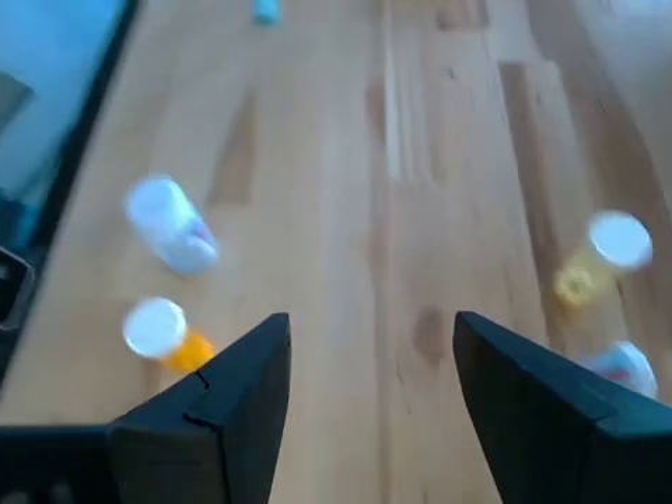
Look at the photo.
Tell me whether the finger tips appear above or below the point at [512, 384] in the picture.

above

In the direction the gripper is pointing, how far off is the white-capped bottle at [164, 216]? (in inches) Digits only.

5.4

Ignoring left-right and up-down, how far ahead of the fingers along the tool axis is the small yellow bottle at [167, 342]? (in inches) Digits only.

3.3

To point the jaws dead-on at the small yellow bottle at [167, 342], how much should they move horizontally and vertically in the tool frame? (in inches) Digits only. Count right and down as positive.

(-3.5, 2.2)

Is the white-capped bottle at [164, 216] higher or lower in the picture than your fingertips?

higher

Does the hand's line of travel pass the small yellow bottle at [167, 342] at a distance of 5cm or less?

no

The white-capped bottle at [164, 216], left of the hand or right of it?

left

